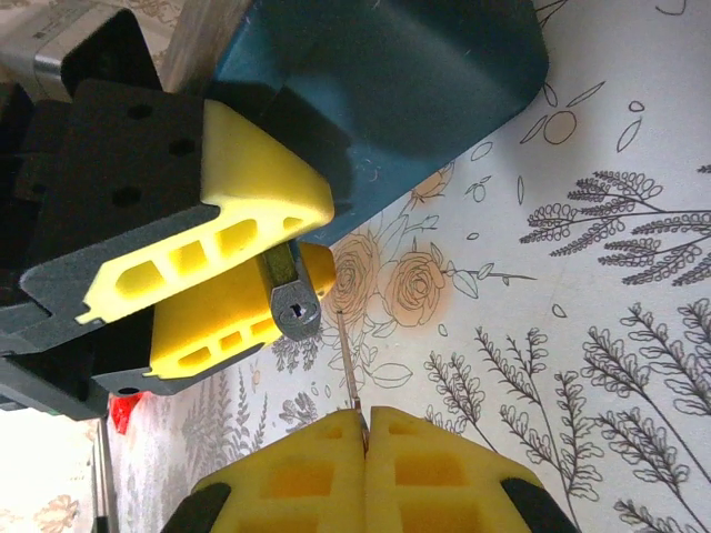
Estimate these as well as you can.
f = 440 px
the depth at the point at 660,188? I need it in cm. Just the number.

9.1

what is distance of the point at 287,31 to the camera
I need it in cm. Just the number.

9.5

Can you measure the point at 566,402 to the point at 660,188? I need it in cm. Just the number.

5.1

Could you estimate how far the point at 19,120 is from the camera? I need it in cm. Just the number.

10.5

